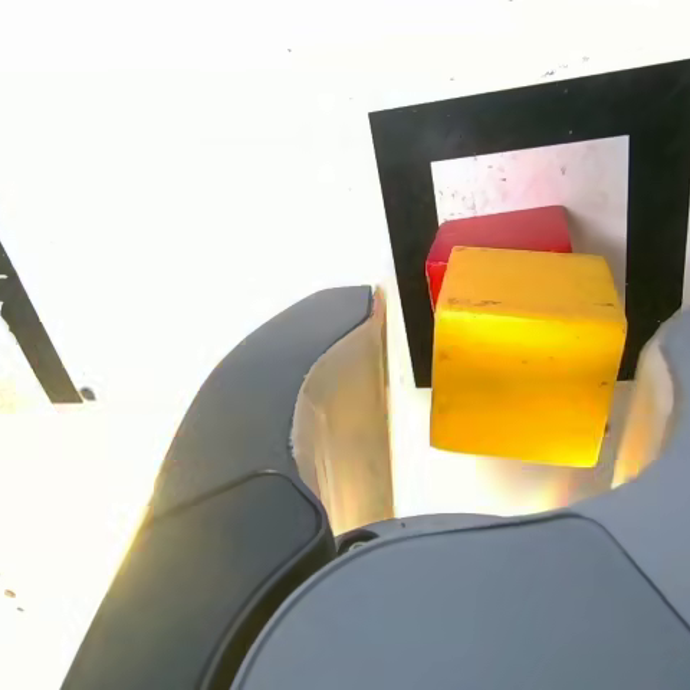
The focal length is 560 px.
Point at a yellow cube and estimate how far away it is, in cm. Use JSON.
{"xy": [529, 322], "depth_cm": 11.8}
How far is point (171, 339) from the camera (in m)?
0.246
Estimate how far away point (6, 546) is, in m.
0.359
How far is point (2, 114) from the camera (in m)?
0.211
